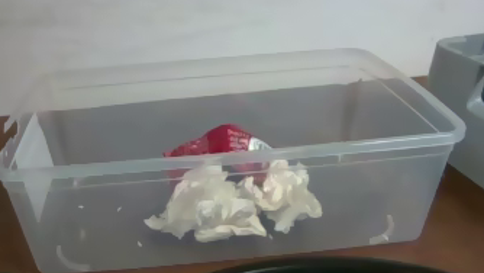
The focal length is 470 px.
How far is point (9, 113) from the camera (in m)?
0.603
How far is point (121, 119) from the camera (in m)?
0.467
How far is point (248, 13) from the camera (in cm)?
57.1
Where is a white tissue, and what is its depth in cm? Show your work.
Position in the image: (286, 199)
Edge pixels: (263, 209), (308, 182)
Size in the image = √((308 − 263)² + (209 − 182)²) = 52 px
Real size ≈ 3.5 cm
Distance from the camera = focal length × real size / size in the image = 470 × 3.5 / 52 = 31.6 cm
